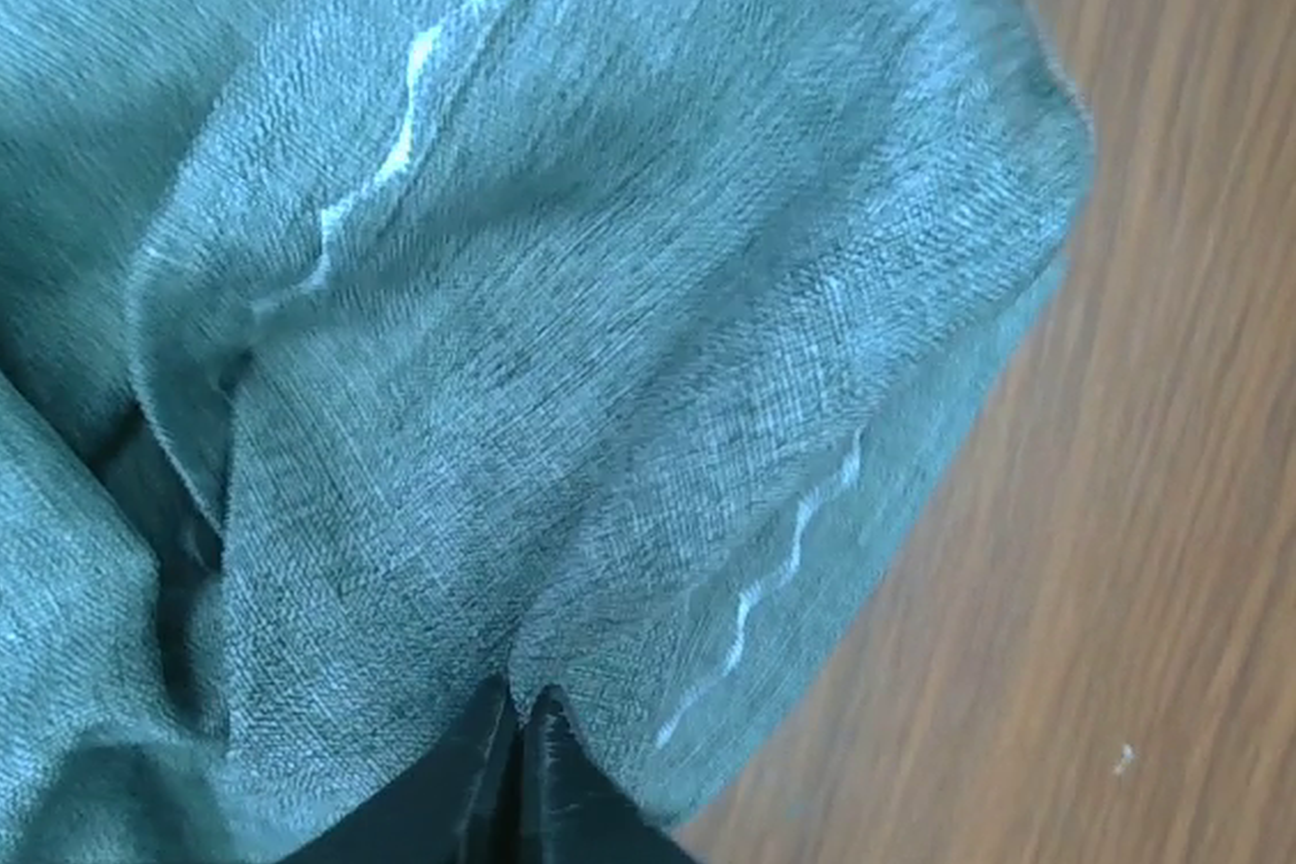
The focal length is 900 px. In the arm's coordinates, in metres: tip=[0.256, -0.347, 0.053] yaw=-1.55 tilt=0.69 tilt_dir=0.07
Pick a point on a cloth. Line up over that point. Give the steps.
Cloth: pixel (313, 364)
Going straight down, the gripper lands at: (526, 702)
Error right in the image ≈ -0.033 m
Error up in the image ≈ 0.054 m
Image right, in the arm's axes = (cos(yaw), sin(yaw)) = (cos(-1.55), sin(-1.55)) = (0.021, -1.000)
Image up, in the arm's axes = (-sin(yaw), cos(yaw)) = (1.000, 0.021)
Move = error right * image right + error up * image up = -0.033 * (0.021, -1.000) + 0.054 * (1.000, 0.021) = (0.053, 0.034) m
Target = tip + move = (0.256, -0.347) + (0.053, 0.034) = (0.309, -0.313) m
Distance to move = sqrt(0.053^2 + 0.034^2) = 0.063 m
Lined up before moving (within 0.02 m)? 0.063 >= 0.02, so no
